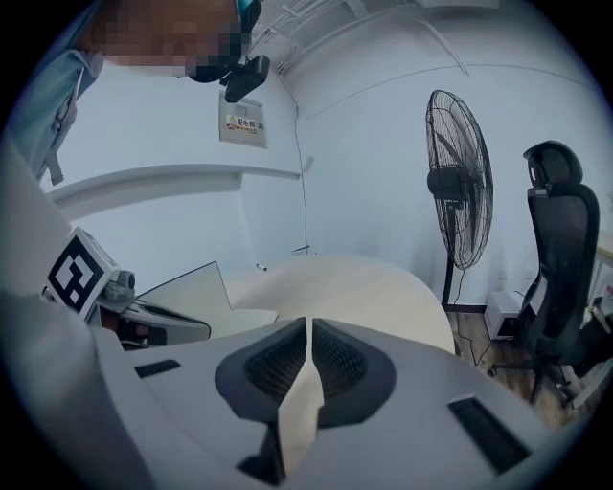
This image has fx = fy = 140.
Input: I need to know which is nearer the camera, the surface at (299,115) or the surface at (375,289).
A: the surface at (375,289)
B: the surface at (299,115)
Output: A
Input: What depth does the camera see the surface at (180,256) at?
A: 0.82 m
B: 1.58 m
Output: A
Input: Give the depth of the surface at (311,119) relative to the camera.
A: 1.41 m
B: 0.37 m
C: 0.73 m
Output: A
